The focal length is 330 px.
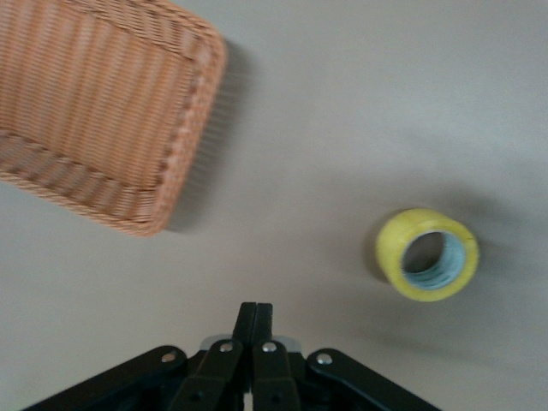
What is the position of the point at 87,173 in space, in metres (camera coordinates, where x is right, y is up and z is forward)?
(-0.238, 0.045, 0.415)

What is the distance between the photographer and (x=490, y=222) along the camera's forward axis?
436 mm

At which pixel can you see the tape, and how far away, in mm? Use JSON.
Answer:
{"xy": [427, 254], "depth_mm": 448}

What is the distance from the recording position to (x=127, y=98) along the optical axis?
15.68 inches

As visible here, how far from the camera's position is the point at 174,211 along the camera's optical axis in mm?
435

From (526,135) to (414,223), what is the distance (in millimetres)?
181

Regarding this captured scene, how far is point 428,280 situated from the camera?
1.407 ft

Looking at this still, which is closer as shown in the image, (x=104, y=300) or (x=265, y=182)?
(x=265, y=182)

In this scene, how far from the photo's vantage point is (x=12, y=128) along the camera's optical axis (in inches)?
16.15

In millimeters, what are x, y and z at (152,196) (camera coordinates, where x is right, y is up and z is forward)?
(-156, 16, 417)

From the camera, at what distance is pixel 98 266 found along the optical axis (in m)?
0.457

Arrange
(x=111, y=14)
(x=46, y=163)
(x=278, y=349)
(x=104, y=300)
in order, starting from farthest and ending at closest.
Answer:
(x=104, y=300) > (x=46, y=163) > (x=111, y=14) > (x=278, y=349)

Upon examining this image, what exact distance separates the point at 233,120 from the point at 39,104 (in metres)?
0.238

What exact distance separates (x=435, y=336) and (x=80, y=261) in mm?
515

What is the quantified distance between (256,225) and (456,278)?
0.260 m

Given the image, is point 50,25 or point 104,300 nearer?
point 50,25

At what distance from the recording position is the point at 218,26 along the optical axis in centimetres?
38.0

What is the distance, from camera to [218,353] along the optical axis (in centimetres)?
11.5

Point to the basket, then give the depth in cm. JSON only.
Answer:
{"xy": [111, 115], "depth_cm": 40.3}
